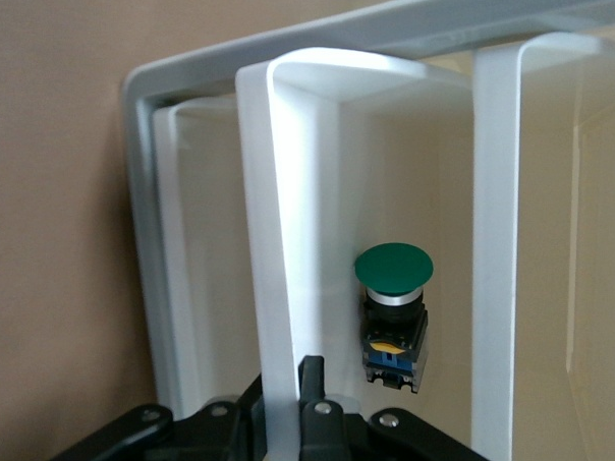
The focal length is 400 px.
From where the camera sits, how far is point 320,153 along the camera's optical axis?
16.5 cm

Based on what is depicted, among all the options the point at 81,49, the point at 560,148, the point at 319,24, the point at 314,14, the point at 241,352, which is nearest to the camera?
the point at 319,24

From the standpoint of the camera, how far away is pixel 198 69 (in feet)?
0.517

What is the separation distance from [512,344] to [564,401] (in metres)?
0.331

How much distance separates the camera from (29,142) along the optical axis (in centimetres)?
14.8

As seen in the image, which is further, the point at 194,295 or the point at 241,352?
the point at 241,352

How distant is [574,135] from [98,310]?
1.402ft

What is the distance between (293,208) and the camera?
152 millimetres

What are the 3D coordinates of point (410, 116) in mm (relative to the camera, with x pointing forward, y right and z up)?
(216, 57, 63)

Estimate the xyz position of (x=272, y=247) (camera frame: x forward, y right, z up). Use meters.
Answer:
(0.126, -0.011, -0.005)

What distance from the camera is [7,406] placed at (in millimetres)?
145

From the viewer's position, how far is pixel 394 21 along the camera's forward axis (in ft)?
0.390

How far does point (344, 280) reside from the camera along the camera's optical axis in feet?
0.637

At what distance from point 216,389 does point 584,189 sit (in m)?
0.370

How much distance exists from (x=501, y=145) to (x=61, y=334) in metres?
0.175

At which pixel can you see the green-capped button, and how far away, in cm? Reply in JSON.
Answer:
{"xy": [394, 272], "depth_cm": 19.9}

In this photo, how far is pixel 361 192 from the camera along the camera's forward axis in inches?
8.12

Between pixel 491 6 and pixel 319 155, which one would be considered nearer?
pixel 491 6
